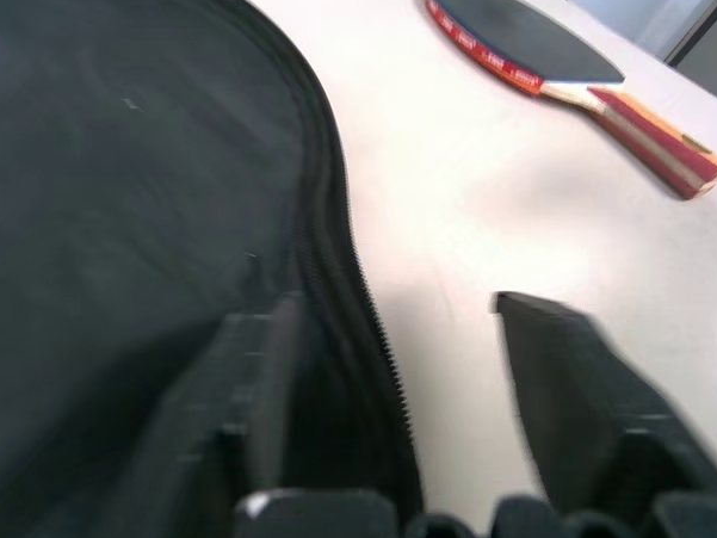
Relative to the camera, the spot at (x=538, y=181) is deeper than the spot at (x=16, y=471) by 168 mm.
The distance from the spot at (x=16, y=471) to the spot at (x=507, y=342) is 92 mm.
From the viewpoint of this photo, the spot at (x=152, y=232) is 113 mm away.
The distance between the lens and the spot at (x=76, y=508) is 72 mm.
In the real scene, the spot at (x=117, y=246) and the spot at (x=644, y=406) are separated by 107 mm, point to point.
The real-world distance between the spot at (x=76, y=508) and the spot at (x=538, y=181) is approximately 237 mm.
